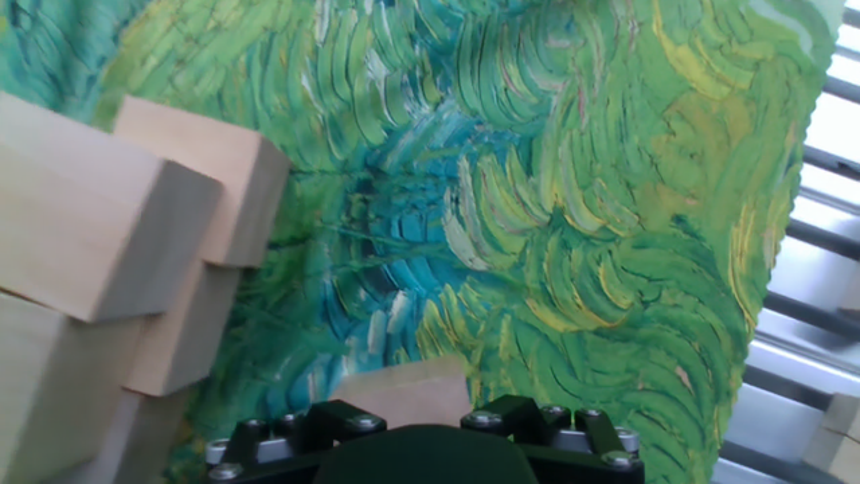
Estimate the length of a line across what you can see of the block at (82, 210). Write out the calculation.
Real size: about 5.7 cm
Endpoints: (46, 305), (112, 137)
Size in pixels = sqrt((112 - 46)^2 + (305 - 137)^2) = 180 px
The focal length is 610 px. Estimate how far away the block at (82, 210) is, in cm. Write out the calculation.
Depth = focal length * real size / size in pixels = 610 * 5.7 / 180 = 19.3 cm
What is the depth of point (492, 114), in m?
0.317
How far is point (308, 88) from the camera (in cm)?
31.6
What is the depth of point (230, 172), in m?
0.254
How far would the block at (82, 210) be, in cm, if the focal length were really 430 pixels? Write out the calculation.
Depth = focal length * real size / size in pixels = 430 * 5.7 / 180 = 13.6 cm
